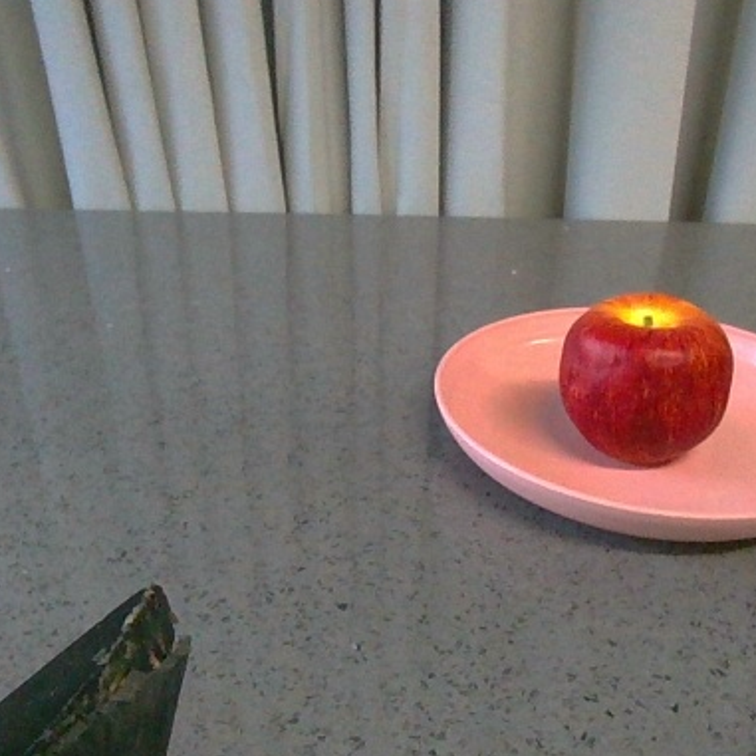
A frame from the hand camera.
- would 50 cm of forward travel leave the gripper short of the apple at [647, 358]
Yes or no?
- no
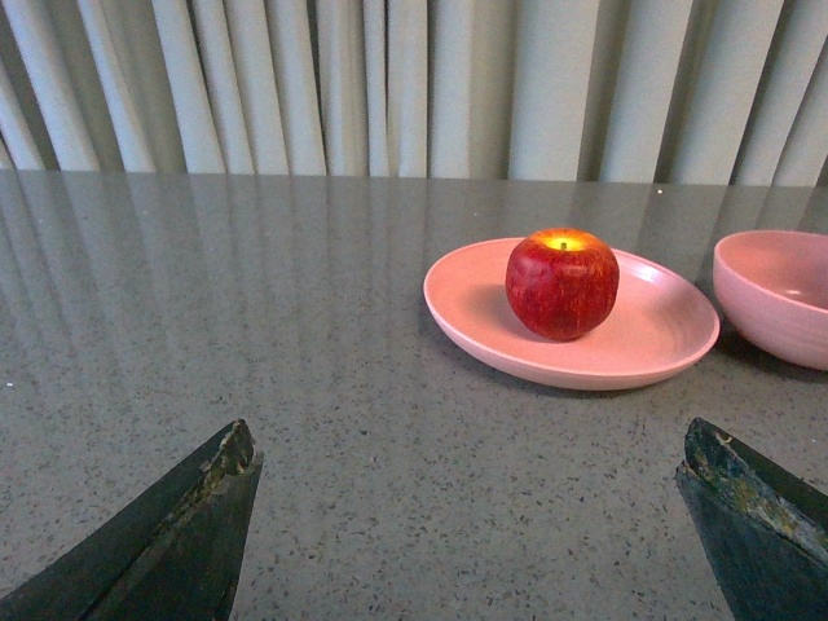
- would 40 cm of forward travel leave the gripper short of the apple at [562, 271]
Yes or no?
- no
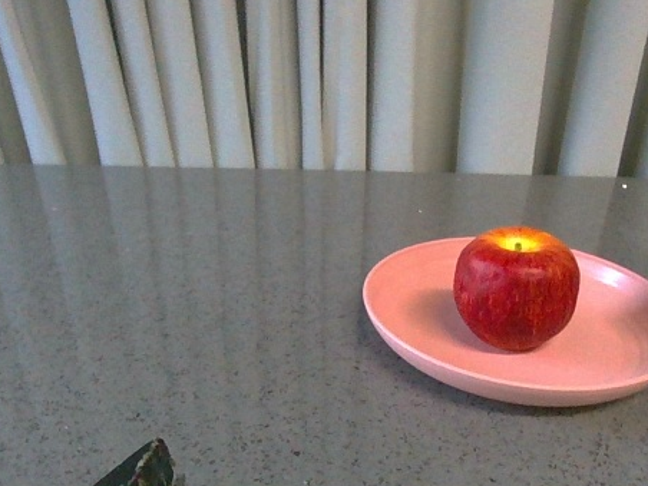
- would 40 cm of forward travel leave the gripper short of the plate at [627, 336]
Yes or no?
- no
